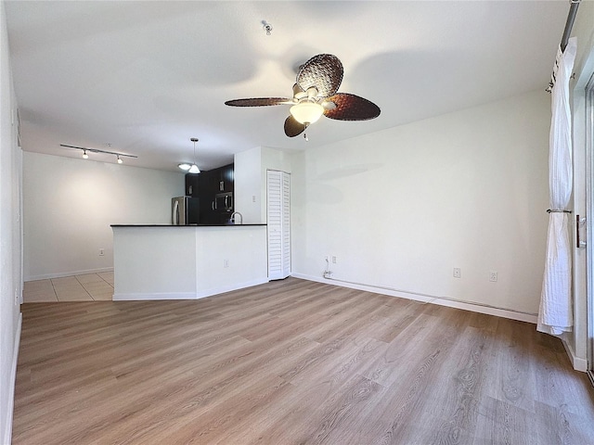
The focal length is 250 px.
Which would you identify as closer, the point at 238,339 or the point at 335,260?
the point at 238,339

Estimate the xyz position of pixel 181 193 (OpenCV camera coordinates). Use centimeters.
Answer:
(-312, -79, 671)

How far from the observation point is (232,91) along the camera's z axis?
7.98 ft

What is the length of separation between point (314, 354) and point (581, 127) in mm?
2574

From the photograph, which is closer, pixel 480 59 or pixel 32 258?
pixel 480 59

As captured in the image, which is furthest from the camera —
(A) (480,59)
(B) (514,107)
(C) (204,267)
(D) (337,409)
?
(C) (204,267)

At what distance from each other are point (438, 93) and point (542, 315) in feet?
7.13

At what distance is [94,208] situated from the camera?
5.32m

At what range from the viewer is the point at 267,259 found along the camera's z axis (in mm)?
4484

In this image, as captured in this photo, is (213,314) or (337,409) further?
(213,314)

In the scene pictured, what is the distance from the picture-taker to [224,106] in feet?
9.12

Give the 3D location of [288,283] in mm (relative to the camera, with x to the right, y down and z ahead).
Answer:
(-155, 1067, 4359)

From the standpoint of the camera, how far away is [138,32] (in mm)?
1685

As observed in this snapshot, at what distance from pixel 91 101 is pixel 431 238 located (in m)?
4.21

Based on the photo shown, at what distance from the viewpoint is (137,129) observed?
136 inches

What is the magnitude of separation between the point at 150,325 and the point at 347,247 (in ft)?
9.32

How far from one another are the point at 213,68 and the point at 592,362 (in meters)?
3.54

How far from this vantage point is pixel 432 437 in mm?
1247

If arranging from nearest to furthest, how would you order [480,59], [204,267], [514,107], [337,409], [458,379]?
[337,409] → [458,379] → [480,59] → [514,107] → [204,267]

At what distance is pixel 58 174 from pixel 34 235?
4.02 feet

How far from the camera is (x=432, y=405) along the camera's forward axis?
4.78 feet

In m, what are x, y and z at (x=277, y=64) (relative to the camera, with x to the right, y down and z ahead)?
(-0.15, -1.29, 2.02)

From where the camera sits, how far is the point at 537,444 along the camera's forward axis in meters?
1.20
